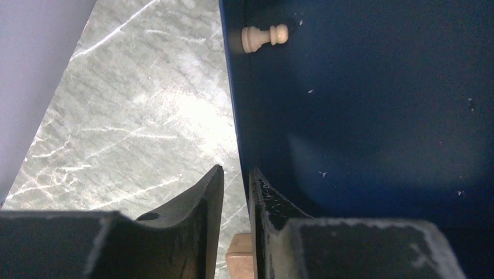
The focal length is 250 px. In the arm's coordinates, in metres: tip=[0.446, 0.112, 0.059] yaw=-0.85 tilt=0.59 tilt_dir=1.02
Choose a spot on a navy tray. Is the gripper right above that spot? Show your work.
Navy tray: pixel (361, 116)
Going straight down, the gripper lands at: (242, 158)
Offset right in the image ≈ 0.075 m
Offset up in the image ≈ 0.027 m
Image right, in the arm's axes = (cos(yaw), sin(yaw)) = (cos(-0.85), sin(-0.85)) = (0.660, -0.751)
Image up, in the arm's axes = (-sin(yaw), cos(yaw)) = (0.751, 0.660)
Move = offset right × image right + offset up × image up = 0.075 × (0.660, -0.751) + 0.027 × (0.751, 0.660) = (0.070, -0.039) m
New position = tip + move = (0.446, 0.112) + (0.070, -0.039) = (0.516, 0.073) m
Distance to move = √(0.070² + (-0.039)²) = 0.080 m
Lined up (within 0.02 m)? 0.080 ≥ 0.02, so no
